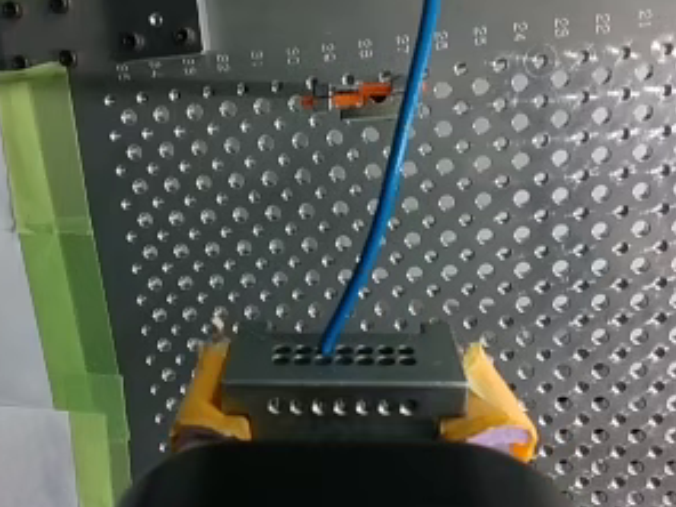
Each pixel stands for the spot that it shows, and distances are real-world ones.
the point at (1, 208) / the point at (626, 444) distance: 0.403 m.
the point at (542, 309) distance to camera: 0.387 m.
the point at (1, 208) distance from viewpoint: 0.431 m.
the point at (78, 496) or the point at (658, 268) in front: The point at (658, 268).
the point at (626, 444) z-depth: 0.397 m.
